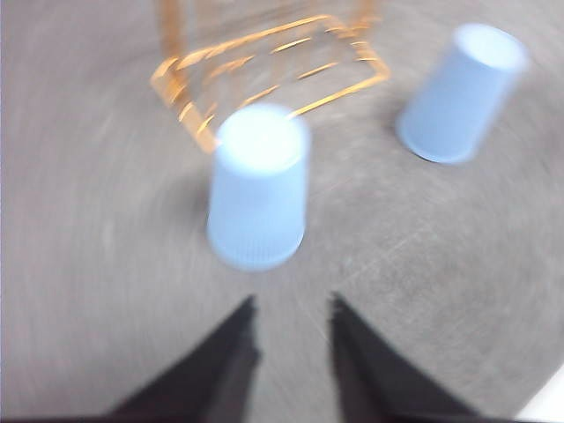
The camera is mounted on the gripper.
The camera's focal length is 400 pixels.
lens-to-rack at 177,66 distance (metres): 0.38
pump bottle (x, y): No pump bottle in this image.
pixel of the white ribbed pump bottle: Not in this picture.
